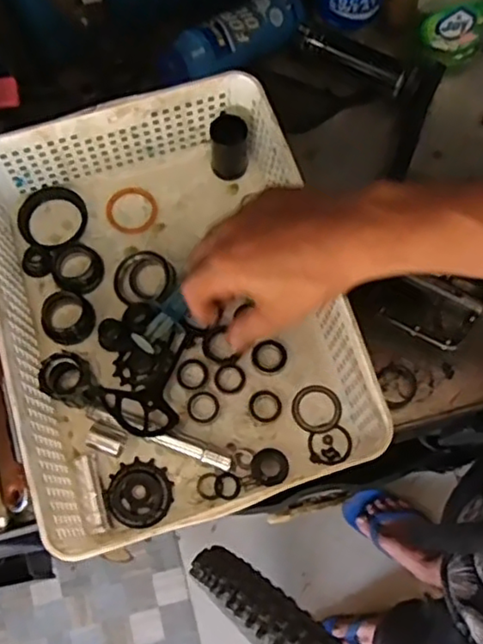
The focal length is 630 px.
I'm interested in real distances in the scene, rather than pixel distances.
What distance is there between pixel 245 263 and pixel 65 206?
0.246 m

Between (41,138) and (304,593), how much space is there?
3.506ft

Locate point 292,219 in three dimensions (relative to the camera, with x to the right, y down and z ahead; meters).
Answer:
(0.031, -0.063, 0.395)

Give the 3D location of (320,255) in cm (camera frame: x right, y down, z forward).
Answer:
(4.8, -4.0, 38.5)

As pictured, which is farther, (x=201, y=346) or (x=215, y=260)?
(x=201, y=346)

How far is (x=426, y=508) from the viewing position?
1.272 metres

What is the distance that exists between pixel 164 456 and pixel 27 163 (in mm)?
267

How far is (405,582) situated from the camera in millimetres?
1237

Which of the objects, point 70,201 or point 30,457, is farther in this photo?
point 70,201

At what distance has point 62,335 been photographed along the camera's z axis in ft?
1.731

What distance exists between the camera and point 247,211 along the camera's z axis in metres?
0.417

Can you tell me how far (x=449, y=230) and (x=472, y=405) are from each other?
21.2cm

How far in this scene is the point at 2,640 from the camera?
4.142 ft

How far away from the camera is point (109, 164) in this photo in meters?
0.565

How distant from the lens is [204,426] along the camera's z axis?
50.3 cm

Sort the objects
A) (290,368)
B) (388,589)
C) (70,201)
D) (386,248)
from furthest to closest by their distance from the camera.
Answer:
(388,589) > (70,201) > (290,368) > (386,248)

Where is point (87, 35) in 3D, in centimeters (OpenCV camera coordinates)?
(-14.1, -26.0, 58.7)

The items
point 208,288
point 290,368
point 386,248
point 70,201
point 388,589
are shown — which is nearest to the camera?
point 386,248

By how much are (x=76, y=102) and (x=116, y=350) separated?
0.773 feet

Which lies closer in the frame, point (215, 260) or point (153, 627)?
point (215, 260)

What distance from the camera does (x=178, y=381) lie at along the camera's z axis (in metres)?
0.512

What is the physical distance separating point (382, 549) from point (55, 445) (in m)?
0.954

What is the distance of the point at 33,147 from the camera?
515 mm
